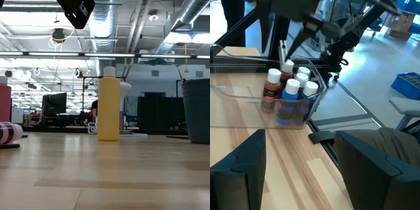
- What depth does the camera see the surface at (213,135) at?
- about 336 mm
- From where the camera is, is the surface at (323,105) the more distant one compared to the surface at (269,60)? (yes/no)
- yes
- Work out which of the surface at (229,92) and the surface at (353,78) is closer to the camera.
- the surface at (229,92)
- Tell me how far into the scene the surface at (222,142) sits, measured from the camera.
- about 330 mm
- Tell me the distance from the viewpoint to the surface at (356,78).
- about 2859 mm
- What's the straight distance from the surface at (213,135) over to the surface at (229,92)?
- about 148 mm
